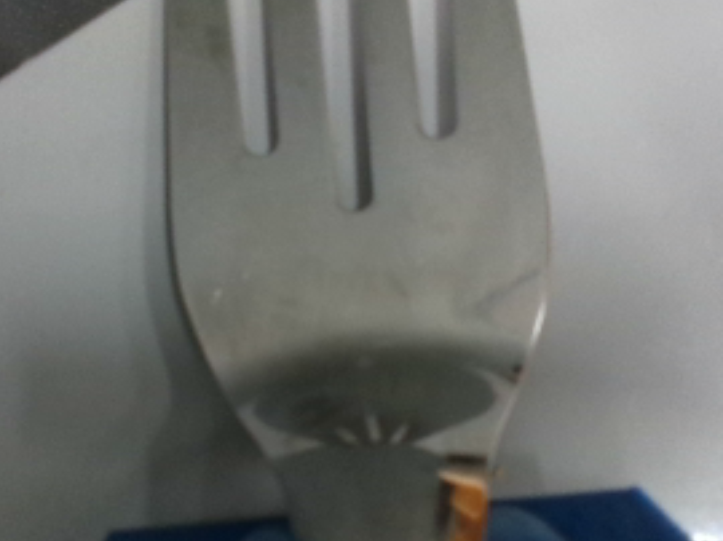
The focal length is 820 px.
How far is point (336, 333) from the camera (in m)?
0.086
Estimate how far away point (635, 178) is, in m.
0.095
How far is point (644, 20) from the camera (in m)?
0.099
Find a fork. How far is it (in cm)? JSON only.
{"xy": [357, 194], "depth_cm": 9.4}
